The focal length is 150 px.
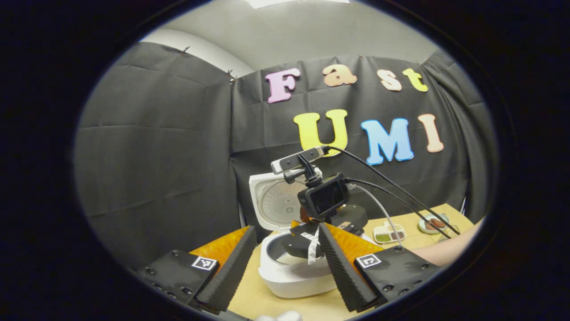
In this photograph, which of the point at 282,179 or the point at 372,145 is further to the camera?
the point at 372,145

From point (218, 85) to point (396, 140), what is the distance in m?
1.425

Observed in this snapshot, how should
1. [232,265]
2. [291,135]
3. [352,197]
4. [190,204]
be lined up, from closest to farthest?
[232,265] < [190,204] < [352,197] < [291,135]

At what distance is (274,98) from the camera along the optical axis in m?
1.000

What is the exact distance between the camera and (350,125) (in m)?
0.836

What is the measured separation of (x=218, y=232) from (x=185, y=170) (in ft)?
1.660

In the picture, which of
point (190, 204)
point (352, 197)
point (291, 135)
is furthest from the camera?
point (291, 135)

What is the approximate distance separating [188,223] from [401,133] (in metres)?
1.470

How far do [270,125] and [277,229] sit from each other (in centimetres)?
77.1

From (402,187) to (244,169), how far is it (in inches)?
44.72

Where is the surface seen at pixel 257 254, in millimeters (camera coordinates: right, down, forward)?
(-122, 464, 502)

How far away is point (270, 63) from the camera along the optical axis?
206.8 centimetres

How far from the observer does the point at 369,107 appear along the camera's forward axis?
0.785m

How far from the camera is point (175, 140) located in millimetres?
616

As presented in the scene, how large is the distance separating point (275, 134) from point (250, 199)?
57.1 cm

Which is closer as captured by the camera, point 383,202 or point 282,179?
point 282,179

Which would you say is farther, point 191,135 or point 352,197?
point 352,197

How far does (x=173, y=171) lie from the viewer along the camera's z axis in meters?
0.591

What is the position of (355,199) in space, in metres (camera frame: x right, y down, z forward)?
(0.455, 0.268, 0.812)

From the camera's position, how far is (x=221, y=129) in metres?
0.955

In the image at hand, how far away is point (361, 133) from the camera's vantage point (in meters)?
0.811

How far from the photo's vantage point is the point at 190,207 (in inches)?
25.42

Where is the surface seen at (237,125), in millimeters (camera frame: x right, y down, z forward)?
(-371, -323, 1033)
